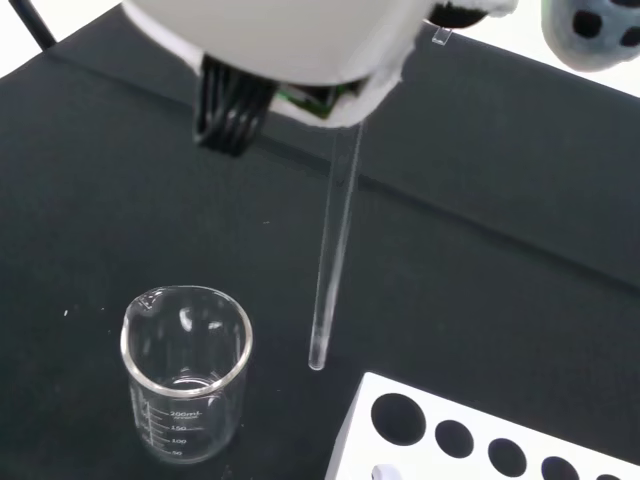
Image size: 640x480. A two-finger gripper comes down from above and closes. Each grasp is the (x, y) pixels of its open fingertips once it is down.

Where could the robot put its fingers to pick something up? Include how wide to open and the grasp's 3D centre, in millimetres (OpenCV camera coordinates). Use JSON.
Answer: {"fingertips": [[104, 369], [268, 360]], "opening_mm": 89, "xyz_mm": [-74, 70, 343]}

